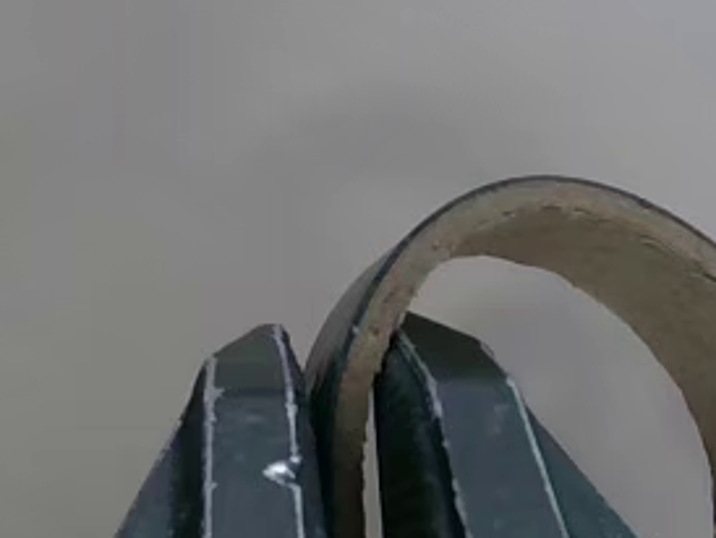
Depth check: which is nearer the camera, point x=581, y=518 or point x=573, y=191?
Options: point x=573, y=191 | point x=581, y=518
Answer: point x=581, y=518
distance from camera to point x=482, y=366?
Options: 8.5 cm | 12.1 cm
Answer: 8.5 cm
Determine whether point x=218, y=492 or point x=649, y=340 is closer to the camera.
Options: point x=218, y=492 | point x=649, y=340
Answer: point x=218, y=492
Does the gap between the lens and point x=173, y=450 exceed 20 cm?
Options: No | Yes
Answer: No
